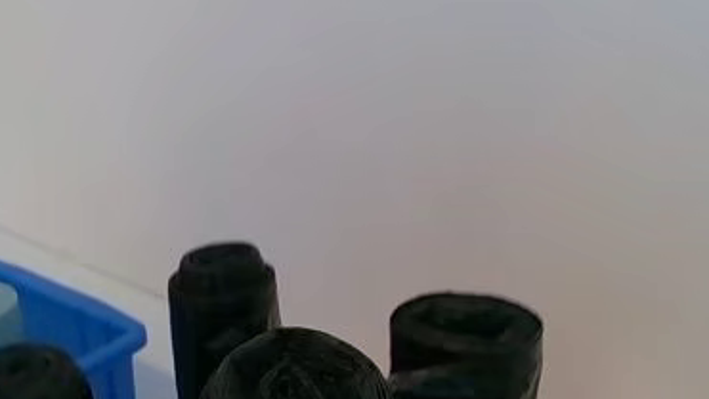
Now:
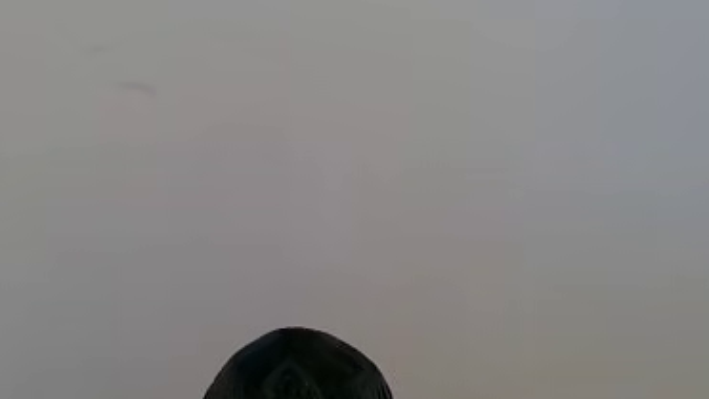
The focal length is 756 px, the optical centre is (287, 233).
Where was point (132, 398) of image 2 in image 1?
[317, 174]
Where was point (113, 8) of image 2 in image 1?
out of view
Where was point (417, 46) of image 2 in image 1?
out of view
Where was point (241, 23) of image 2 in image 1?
out of view
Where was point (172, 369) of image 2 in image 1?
[367, 138]
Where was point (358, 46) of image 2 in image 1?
out of view
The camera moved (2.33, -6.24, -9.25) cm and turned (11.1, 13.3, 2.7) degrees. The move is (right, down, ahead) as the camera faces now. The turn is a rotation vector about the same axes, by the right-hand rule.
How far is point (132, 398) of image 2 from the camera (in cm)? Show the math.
Match in image 1: (317, 174)
Lens distortion: small
Corrected for the turn = (317, 174) rotated by (-11.1, -13.3, -2.7) degrees = (140, 325)
Disparity in y = 325 - 398 = -73 px
Pixels from centre = 325 - 233 = 92 px
Depth = (focal length * move down - pixels from centre * move ahead) / disparity = (756 * (-6.24) - 92 * (-9.25)) / (-73) = (-4717.44 - (-851)) / (-73) = -3866.44 / (-73) = 53.0 cm
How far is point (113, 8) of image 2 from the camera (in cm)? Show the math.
Match in image 1: out of view, so can't triangulate
Estimated depth: about 46.9 cm
